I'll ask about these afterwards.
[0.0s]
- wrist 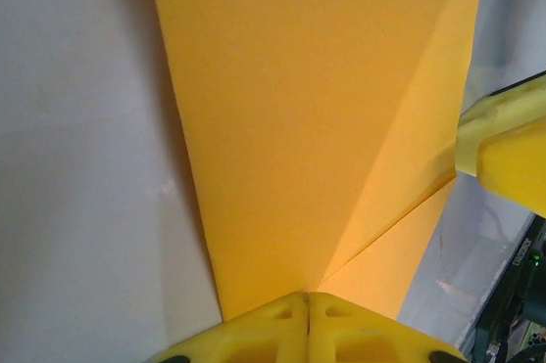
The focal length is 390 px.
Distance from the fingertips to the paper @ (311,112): five centimetres.
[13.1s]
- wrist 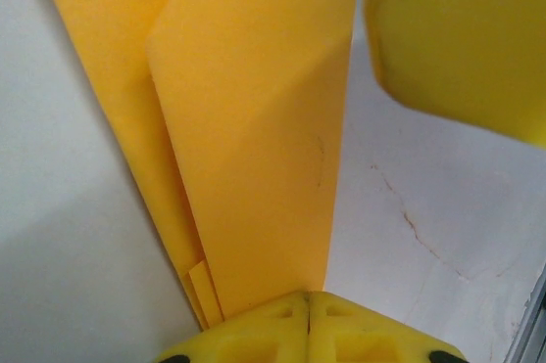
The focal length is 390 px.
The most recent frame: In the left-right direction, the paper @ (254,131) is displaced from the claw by one centimetre to the left.
